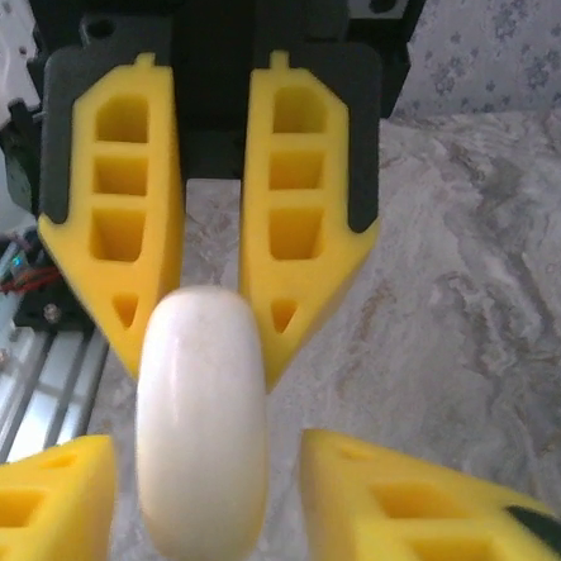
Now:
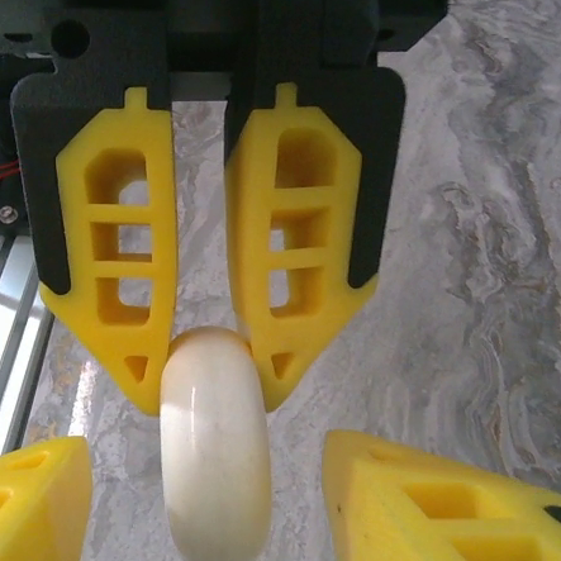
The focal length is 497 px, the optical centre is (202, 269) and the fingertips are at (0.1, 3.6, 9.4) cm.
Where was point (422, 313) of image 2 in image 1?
[443, 387]
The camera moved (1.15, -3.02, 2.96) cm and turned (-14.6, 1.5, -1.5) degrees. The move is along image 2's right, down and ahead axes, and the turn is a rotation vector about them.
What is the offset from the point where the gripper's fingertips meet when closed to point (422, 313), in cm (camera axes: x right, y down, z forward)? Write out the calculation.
In image 1: (443, 387)
Lens distortion: small
Without the rotation = (443, 387) rotated by (14.6, -1.5, 1.5) degrees = (419, 263)
Shift in y = 263 − 313 = -50 px
Pixels from centre = 263 − 269 = -6 px
Depth = (focal length × move down − pixels from centre × move ahead) ÷ shift = (497 × (-3.02) − (-6) × 2.96) ÷ (-50) = (-1500.94 − (-17.76)) ÷ (-50) = -1483.18 ÷ (-50) = 29.7 cm
Right of the camera = (x − centre x) × depth ÷ focal length = (422 − 202) × 29.7 ÷ 497 = 13.1 cm
Down from the camera = (y − centre y) × depth ÷ focal length = (313 − 269) × 29.7 ÷ 497 = 2.6 cm
From the fingertips = (right, down, depth) − fingertips = (13.1, 2.6, 29.7) − (0.1, 3.6, 9.4) = (13.0, -1.0, 20.3) cm
Would closing now pinch that exact spot? no
